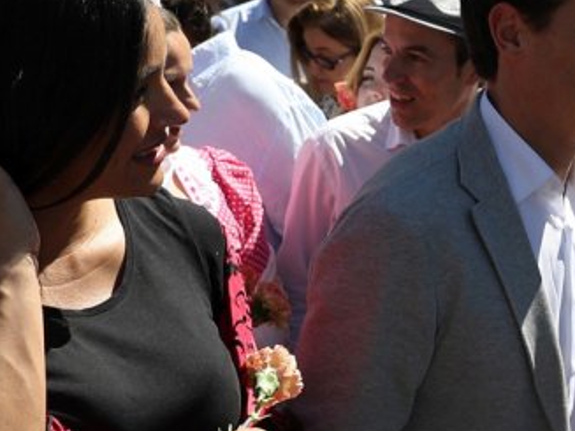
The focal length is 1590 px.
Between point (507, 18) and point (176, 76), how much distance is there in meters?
0.67

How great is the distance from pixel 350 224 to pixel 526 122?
429mm

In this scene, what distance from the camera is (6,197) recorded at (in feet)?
7.59

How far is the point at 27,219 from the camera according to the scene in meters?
2.32

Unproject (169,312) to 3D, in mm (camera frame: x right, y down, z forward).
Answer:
(-188, 157, 2609)

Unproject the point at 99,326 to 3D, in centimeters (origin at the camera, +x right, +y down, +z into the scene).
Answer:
(-29, 17, 250)

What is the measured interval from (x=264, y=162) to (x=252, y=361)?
7.86ft

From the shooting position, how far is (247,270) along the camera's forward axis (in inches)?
158

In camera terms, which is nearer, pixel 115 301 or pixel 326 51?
pixel 115 301

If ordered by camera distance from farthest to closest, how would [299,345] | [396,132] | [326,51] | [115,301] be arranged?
[326,51]
[396,132]
[299,345]
[115,301]

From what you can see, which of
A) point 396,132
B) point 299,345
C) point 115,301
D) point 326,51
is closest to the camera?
point 115,301

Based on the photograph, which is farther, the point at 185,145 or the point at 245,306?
the point at 185,145

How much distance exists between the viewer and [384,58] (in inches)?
195

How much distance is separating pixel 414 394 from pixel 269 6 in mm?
5030

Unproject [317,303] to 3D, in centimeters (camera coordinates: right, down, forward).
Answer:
(6, 17, 301)

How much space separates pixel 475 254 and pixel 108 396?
811 mm

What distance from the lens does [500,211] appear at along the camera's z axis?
2.96m

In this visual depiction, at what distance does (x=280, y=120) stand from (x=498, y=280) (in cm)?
216

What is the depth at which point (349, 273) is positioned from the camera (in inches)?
116

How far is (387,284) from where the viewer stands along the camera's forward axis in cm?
290

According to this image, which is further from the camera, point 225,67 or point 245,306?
point 225,67

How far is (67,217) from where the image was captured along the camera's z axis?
255 centimetres

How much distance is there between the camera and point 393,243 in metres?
2.91
